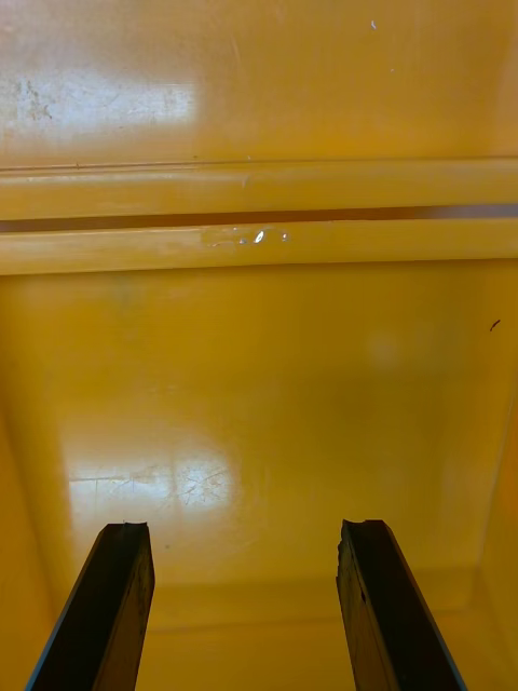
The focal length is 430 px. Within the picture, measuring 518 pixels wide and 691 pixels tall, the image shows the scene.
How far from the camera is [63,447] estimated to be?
0.818 feet

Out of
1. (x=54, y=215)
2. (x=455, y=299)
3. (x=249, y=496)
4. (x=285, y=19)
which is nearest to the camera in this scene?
(x=54, y=215)

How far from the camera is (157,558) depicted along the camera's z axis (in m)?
0.279

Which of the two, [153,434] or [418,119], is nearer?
[418,119]

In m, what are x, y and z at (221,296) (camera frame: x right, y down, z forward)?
(-0.014, -0.020, 0.224)

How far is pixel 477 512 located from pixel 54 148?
329mm

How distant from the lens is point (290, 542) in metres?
0.279

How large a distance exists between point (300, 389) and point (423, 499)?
0.117 m

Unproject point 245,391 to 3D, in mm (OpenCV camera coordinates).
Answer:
(-2, 32, 242)

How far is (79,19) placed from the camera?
18.2cm

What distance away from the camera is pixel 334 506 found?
272 millimetres

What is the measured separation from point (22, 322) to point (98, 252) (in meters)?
0.100

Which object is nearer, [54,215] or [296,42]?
[54,215]

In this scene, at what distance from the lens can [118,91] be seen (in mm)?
191

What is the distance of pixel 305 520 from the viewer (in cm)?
27.4

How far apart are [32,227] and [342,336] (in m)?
0.159

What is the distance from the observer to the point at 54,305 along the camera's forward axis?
22.1 cm

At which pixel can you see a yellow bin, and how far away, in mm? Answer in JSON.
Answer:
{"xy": [259, 378], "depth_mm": 240}
